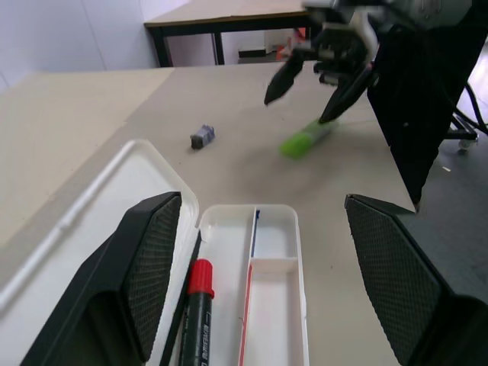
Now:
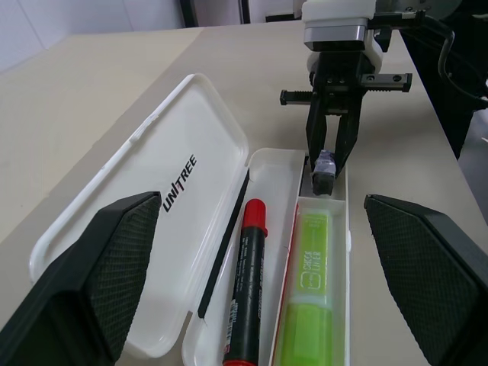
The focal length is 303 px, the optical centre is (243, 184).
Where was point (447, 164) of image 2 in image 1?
hidden
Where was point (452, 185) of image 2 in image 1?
hidden
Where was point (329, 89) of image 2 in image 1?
moved
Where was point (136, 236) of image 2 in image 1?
on the gripper
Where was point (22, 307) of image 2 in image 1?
on the gripper
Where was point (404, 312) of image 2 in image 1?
on the gripper
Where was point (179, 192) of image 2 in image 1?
hidden
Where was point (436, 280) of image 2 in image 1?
on the gripper
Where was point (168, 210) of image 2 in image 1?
hidden
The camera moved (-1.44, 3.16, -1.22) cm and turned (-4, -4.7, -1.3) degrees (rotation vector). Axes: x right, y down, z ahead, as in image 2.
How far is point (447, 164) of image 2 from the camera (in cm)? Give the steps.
Same point in image 1: hidden, so can't triangulate
Depth by eye ≈ 26.6 cm
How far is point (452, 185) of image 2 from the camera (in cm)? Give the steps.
Same point in image 1: hidden, so can't triangulate
Depth by eye ≈ 24.6 cm
